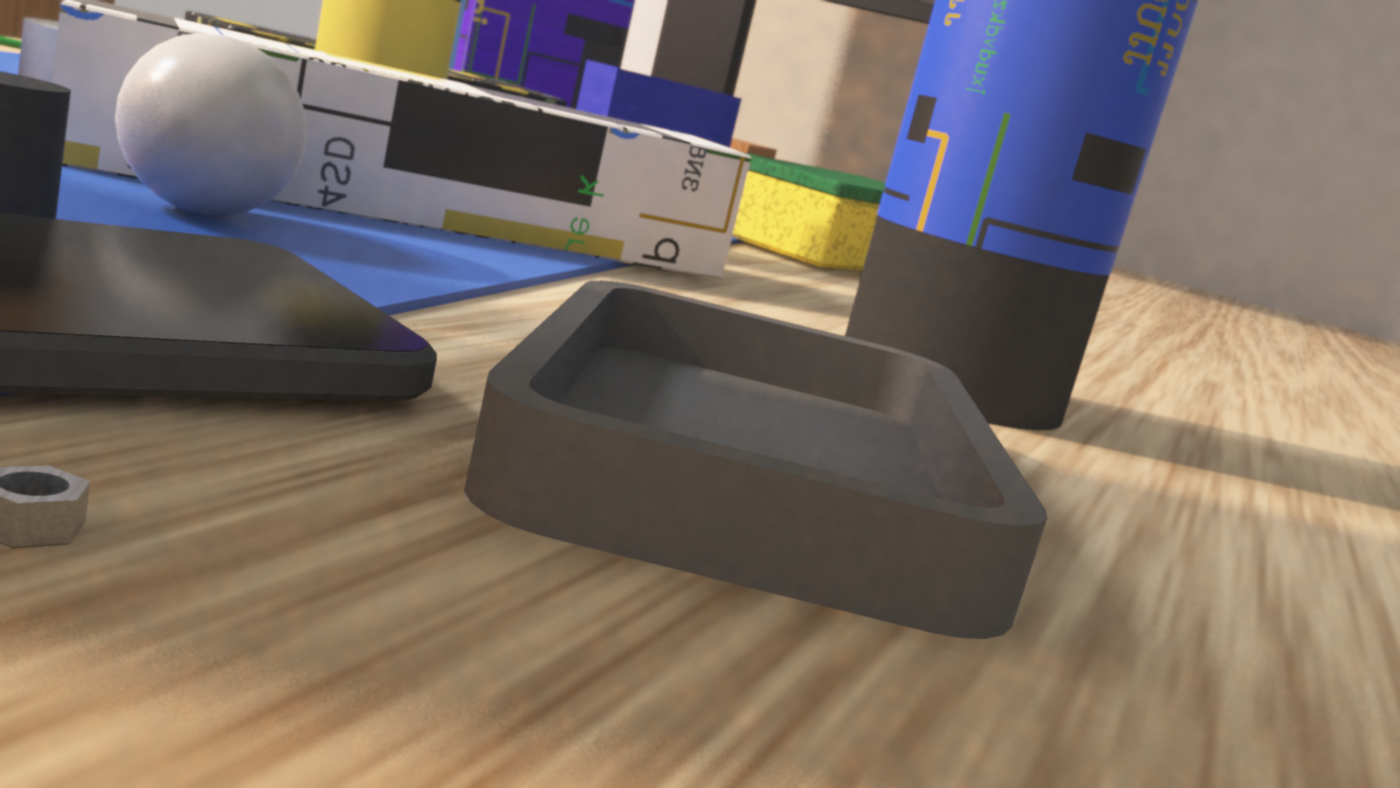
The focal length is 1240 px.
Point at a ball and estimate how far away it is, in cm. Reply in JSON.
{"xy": [211, 124], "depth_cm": 28.0}
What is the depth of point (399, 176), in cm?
35.5
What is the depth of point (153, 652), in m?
0.11
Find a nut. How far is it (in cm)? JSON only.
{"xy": [41, 513], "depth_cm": 12.6}
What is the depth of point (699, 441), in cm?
16.3
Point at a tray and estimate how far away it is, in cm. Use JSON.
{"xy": [751, 494], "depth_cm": 15.9}
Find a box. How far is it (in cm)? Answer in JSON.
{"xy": [440, 151], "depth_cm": 35.8}
